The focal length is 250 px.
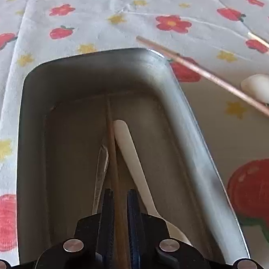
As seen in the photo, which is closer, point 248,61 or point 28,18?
point 248,61

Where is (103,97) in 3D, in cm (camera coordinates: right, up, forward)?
(-3.1, 3.7, 24.7)

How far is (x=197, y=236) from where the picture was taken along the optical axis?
17.3 centimetres

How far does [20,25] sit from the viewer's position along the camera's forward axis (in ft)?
1.15

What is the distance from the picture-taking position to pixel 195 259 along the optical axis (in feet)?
0.23

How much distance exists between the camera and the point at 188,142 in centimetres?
18.4

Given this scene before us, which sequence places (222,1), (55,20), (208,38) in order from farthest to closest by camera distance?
(222,1) > (55,20) > (208,38)

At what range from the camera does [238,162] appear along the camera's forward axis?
210mm

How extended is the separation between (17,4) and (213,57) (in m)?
0.38

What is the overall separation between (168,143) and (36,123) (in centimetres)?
11.7

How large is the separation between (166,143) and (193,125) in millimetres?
57

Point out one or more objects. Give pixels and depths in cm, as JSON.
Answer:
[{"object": "white spoon", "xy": [133, 159], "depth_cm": 20.1}, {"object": "brown chopstick", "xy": [113, 153], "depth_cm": 20.8}]

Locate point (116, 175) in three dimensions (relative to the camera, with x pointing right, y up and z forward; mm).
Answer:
(-14, -33, 199)

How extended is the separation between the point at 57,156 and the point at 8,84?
12.8 cm

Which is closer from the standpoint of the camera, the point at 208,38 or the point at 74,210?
the point at 74,210

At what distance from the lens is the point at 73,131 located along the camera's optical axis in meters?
0.23

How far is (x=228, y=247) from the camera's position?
0.14 meters

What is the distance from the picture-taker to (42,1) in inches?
15.83
